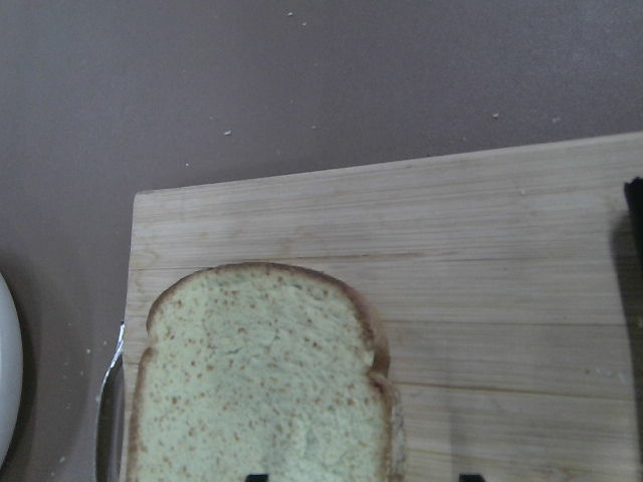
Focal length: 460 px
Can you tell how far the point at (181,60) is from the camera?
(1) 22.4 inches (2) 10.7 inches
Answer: (2)
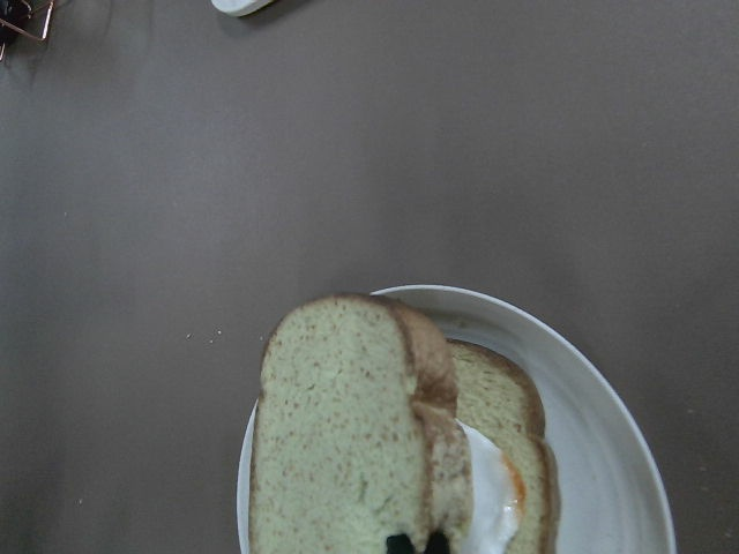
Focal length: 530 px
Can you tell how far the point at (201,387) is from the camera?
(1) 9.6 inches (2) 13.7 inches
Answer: (2)
